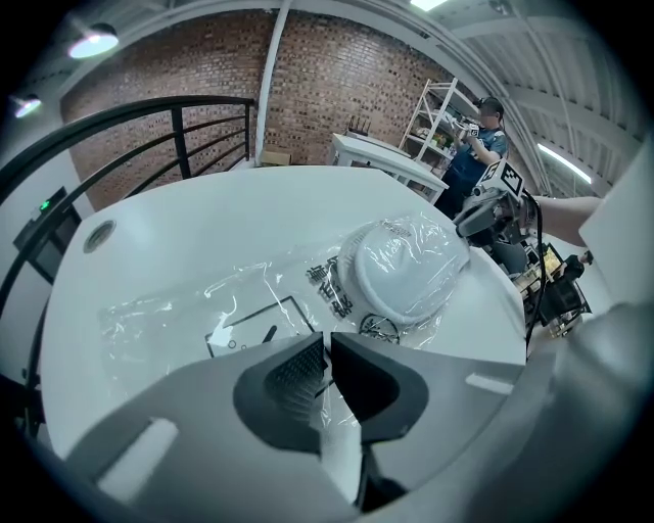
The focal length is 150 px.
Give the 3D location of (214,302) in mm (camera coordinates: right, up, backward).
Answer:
(-92, -38, -107)

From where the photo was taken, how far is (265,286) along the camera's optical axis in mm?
128

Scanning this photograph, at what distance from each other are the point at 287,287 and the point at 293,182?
0.718ft

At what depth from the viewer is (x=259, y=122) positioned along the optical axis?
164.5 cm

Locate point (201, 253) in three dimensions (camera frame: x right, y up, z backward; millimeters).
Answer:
(-126, 3, -131)

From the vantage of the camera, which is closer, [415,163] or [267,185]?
[267,185]

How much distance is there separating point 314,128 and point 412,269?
8.633ft

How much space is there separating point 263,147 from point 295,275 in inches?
104.49

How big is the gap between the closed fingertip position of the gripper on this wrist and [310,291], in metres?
0.041

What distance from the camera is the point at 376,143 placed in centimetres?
168.1

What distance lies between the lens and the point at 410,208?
1.097ft

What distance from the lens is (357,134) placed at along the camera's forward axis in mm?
1775

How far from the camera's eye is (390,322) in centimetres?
13.4

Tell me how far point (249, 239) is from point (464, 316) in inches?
11.30

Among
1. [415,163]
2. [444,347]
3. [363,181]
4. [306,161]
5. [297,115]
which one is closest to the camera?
[444,347]

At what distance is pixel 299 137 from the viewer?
2007 millimetres

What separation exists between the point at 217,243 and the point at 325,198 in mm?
182

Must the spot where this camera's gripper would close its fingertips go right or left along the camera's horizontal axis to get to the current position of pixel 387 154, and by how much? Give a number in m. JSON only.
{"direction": "right", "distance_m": 0.424}

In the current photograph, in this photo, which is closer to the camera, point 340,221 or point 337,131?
point 340,221

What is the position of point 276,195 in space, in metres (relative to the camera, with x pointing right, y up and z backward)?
(-0.080, 0.097, -0.228)

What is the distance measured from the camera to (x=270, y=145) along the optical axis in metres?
2.044

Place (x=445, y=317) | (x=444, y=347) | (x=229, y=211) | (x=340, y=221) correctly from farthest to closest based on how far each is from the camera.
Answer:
(x=340, y=221) → (x=229, y=211) → (x=445, y=317) → (x=444, y=347)

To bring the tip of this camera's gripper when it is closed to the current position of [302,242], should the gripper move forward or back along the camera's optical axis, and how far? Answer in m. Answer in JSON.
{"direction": "forward", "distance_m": 0.065}

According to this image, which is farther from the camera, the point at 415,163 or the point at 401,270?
the point at 415,163

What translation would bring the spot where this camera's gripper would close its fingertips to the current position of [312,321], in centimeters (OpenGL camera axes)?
(-2.0, 0.1, -0.9)

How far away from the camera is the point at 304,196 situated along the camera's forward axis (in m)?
0.244

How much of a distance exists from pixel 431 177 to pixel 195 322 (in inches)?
51.96
